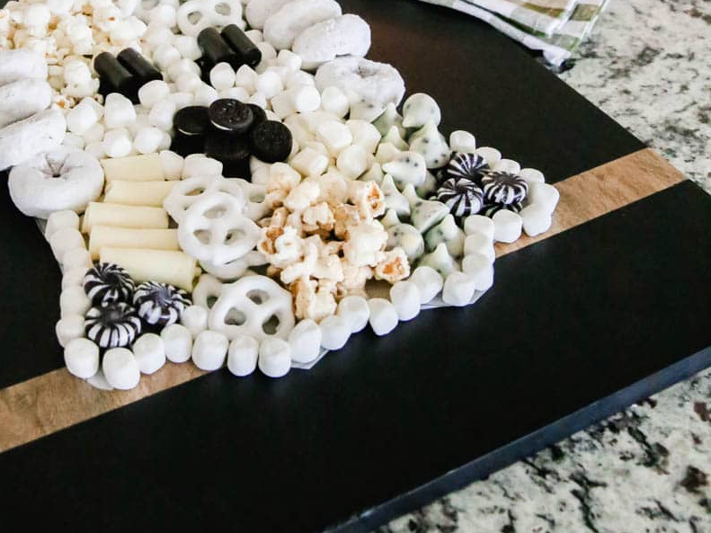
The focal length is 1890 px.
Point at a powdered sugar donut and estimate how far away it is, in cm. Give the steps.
Location: (57, 182)
Edges: (9, 193), (102, 172)
Span in the image = sqrt((102 - 9)**2 + (193 - 172)**2) = 95 px
Physical span ~ 5.9 cm
Depth = focal length * physical span / span in the image = 1890 * 5.9 / 95 = 117.4 cm
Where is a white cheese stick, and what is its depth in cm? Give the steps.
Location: (154, 266)
Edges: (100, 253), (195, 274)
Span in the image = sqrt((195 - 100)**2 + (274 - 253)**2) = 97 px
Physical span ~ 5.7 cm
Depth = focal length * physical span / span in the image = 1890 * 5.7 / 97 = 111.1 cm
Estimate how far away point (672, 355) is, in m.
1.092
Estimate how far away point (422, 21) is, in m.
1.366
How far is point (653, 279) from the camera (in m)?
1.137
